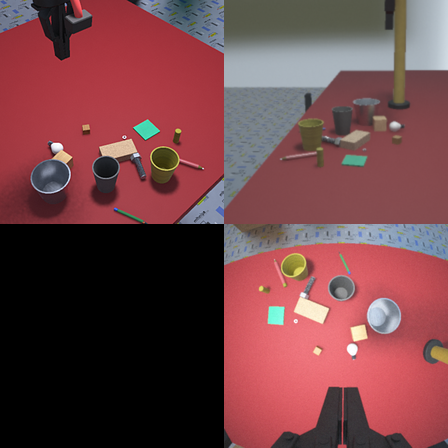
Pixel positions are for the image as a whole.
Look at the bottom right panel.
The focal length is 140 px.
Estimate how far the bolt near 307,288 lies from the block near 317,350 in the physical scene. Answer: I'd say 18.5cm.
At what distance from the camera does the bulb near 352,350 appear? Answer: Maybe 38.9cm.
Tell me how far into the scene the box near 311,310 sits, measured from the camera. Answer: Close to 38.5cm.
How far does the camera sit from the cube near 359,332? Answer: Looks like 37.5cm.
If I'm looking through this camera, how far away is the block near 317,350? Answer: It's roughly 40.2cm from the lens.
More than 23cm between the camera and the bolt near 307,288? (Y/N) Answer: Y.
